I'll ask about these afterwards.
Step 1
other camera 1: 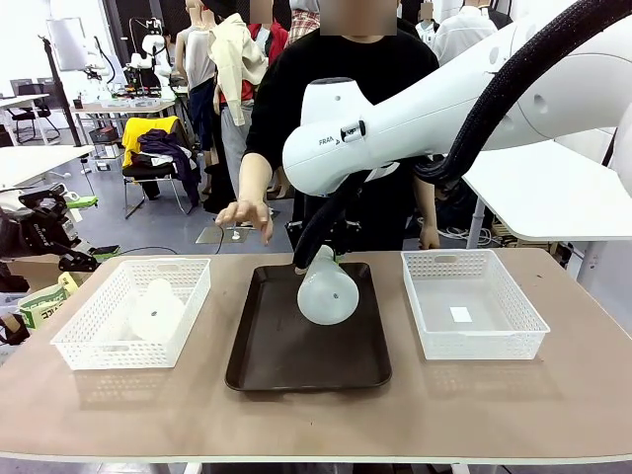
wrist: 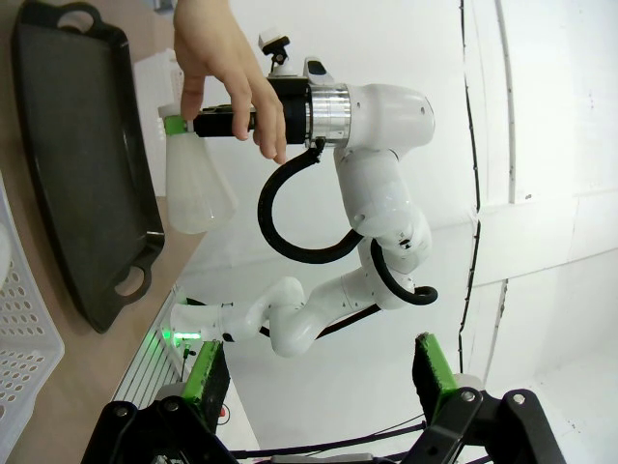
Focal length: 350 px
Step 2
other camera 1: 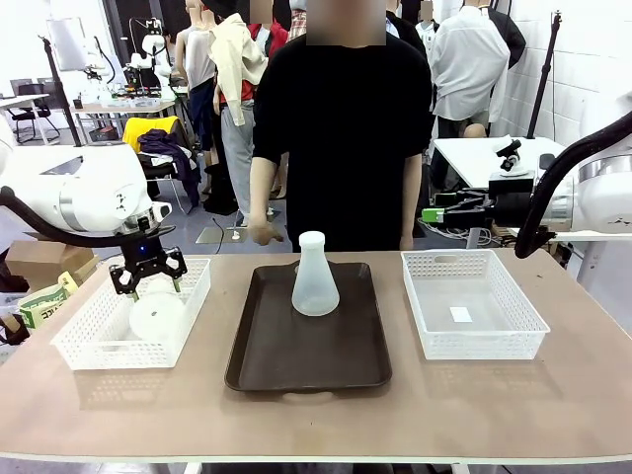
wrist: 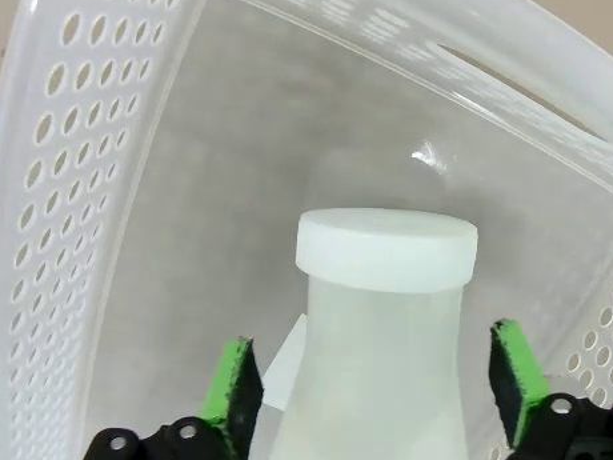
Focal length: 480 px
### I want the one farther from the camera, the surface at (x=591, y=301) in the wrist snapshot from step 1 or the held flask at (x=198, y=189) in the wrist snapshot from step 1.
The surface at (x=591, y=301) in the wrist snapshot from step 1.

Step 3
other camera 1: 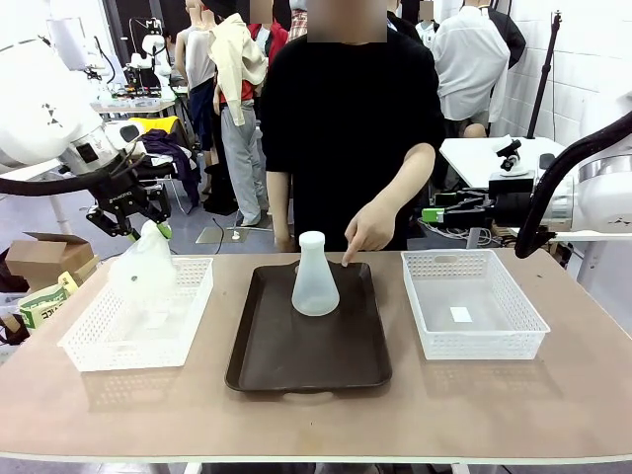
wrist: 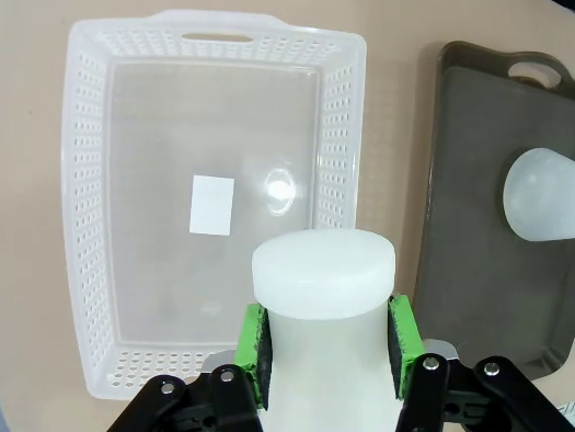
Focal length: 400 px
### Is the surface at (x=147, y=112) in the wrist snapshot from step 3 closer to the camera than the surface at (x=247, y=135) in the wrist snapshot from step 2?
No.

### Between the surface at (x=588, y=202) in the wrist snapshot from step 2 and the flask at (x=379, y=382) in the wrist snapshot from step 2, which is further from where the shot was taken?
The surface at (x=588, y=202) in the wrist snapshot from step 2.

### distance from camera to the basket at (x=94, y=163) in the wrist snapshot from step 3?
Approximately 0.31 m.

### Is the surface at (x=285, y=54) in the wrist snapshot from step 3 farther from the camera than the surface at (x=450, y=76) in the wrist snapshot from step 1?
No.

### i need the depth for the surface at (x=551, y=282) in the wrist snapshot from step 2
Approximately 0.17 m.

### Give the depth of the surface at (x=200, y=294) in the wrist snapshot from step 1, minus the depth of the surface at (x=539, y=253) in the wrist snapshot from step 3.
1.63 m.

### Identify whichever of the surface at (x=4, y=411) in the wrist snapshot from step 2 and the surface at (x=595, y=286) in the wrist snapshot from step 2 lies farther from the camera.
The surface at (x=595, y=286) in the wrist snapshot from step 2.

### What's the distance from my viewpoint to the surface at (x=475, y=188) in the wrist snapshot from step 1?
Approximately 1.78 m.

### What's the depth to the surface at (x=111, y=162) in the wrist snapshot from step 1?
Approximately 0.46 m.

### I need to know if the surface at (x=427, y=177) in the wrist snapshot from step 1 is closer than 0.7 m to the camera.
No.

